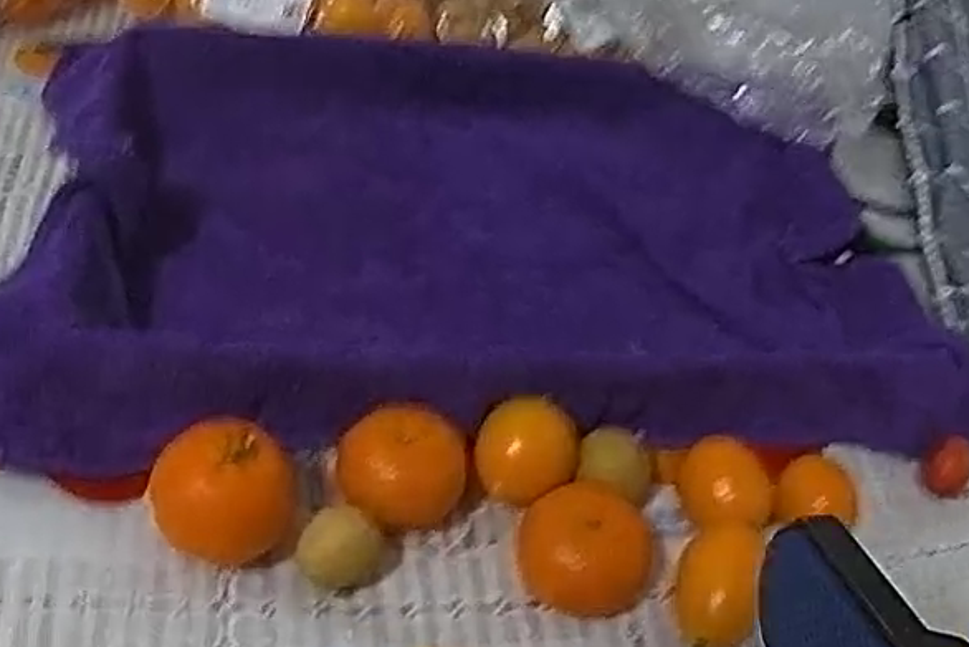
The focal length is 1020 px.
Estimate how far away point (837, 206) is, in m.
0.425
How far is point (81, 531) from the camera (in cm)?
28.9
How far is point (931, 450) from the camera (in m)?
0.333
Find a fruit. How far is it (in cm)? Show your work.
Pixel: (397, 460)
Edge pixels: (336, 467), (467, 467)
Size in the image = 467 - 336 = 131 px
True size: about 3.9 cm
Depth = focal length * true size / size in the image = 1020 * 3.9 / 131 = 30.4 cm
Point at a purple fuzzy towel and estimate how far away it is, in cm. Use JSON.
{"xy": [295, 237], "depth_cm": 40.3}
